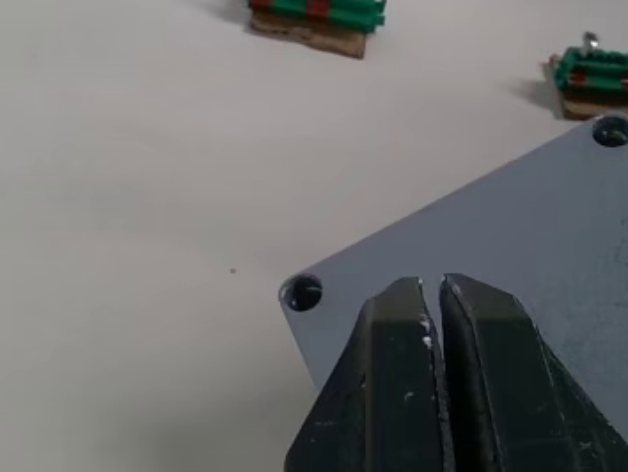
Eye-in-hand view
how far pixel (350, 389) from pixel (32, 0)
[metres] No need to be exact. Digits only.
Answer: 0.22
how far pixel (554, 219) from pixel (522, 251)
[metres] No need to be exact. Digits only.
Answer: 0.01
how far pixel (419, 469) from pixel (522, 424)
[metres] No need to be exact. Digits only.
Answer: 0.01
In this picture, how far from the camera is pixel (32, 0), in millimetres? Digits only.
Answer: 241
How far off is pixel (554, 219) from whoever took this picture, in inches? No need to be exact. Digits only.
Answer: 5
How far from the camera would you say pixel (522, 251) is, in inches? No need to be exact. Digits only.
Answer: 5
